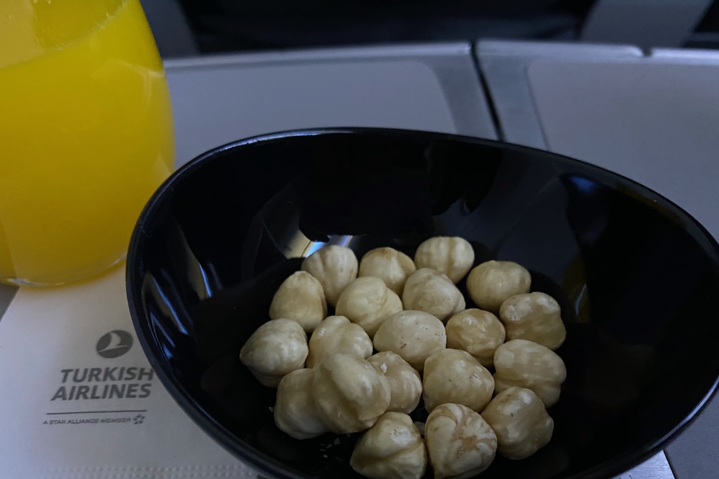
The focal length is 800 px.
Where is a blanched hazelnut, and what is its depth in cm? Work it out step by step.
Pixel: (349, 393)
Endpoints: (325, 356), (371, 425)
Size in pixels = sqrt((371 - 325)^2 + (425 - 356)^2) = 83 px
Real size ≈ 1.3 cm
Distance from the camera = focal length * real size / size in pixels = 800 * 1.3 / 83 = 12.5 cm
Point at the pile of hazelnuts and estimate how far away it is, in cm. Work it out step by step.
Pixel: (413, 359)
Endpoints: (249, 337), (562, 378)
Size in pixels = sqrt((562 - 249)^2 + (378 - 337)^2) = 316 px
Real size ≈ 5.7 cm
Distance from the camera = focal length * real size / size in pixels = 800 * 5.7 / 316 = 14.4 cm
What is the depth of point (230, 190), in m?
0.16
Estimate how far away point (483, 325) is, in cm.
15.2
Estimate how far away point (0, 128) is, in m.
0.14
